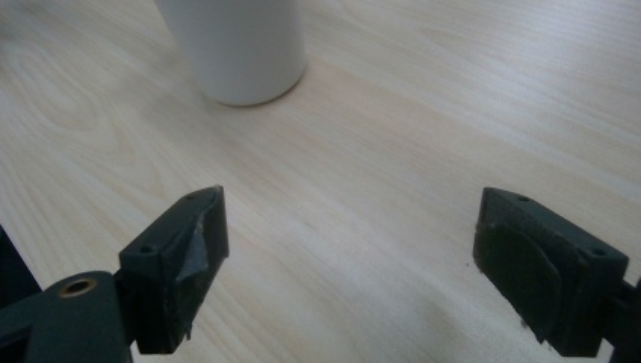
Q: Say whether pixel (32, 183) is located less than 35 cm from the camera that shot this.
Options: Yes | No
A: Yes
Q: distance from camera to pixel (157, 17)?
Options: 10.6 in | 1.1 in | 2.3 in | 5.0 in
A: 10.6 in
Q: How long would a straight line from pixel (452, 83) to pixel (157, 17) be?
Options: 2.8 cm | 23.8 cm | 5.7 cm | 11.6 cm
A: 23.8 cm
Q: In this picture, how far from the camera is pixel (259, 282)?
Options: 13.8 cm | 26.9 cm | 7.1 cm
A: 13.8 cm
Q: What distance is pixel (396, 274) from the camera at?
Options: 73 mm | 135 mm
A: 135 mm
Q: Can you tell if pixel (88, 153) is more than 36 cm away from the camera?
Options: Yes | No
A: No
